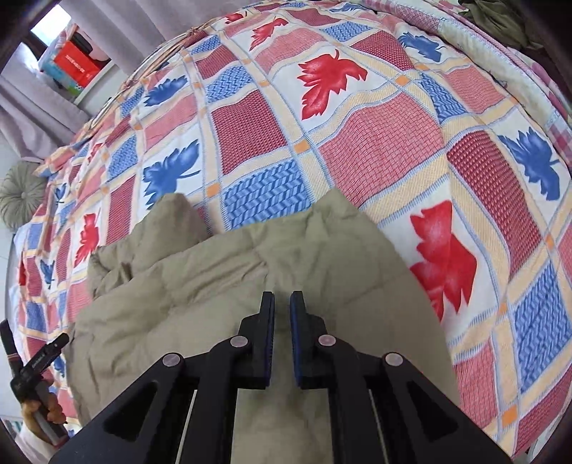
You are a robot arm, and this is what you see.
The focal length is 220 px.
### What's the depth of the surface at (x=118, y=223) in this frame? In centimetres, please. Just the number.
34.1

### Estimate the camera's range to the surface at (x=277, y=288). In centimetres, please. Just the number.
14.0

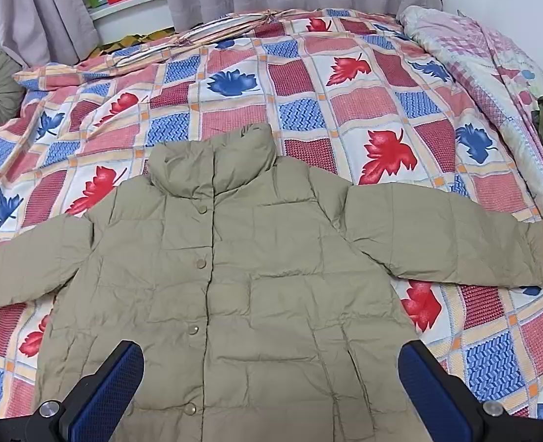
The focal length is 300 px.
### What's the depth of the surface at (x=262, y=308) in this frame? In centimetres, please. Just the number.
38.2

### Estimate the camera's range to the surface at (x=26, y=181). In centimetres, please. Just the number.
58.4

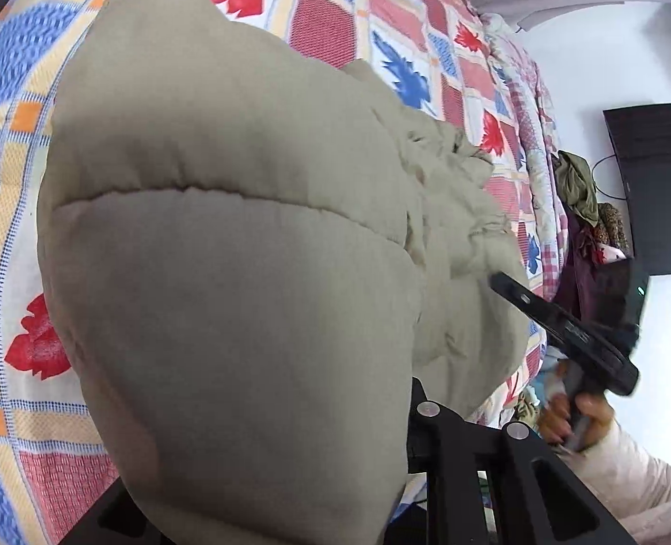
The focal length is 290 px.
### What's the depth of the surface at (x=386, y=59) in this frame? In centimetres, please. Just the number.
32.6

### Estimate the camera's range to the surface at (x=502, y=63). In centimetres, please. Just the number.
73.0

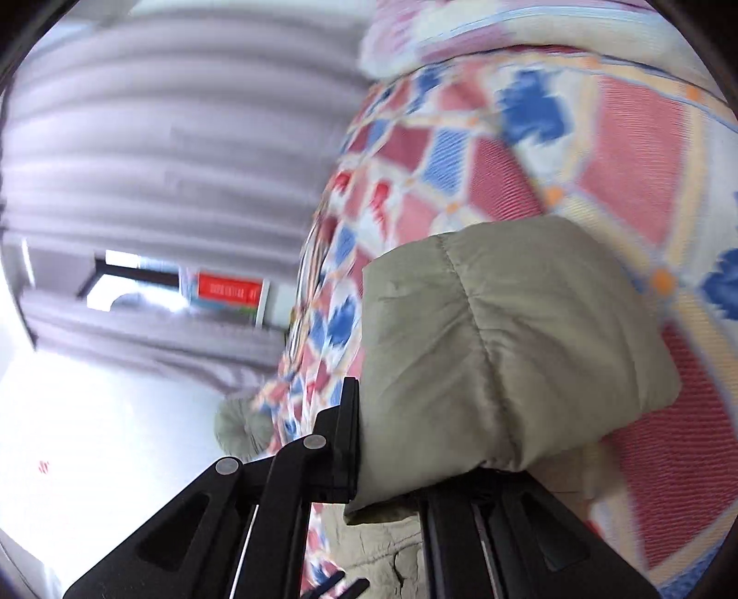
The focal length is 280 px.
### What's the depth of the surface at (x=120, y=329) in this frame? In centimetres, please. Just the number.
103.4

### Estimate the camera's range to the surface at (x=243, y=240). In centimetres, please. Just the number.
92.7

